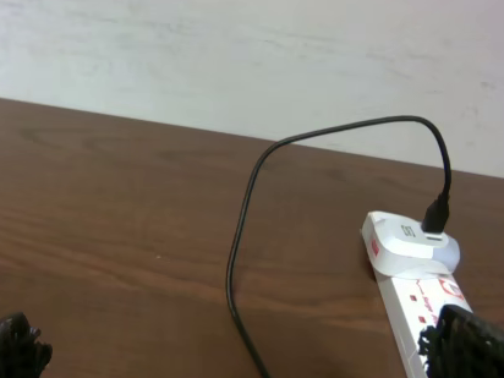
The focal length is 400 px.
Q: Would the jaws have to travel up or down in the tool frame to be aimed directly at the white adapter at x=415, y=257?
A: Move the gripper down.
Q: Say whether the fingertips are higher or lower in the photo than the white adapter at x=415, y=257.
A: In the photo, the fingertips appear lower than the white adapter at x=415, y=257.
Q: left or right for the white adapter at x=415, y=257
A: Should be right.
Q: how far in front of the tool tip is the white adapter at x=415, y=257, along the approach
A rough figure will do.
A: The white adapter at x=415, y=257 is 0.21 m ahead.
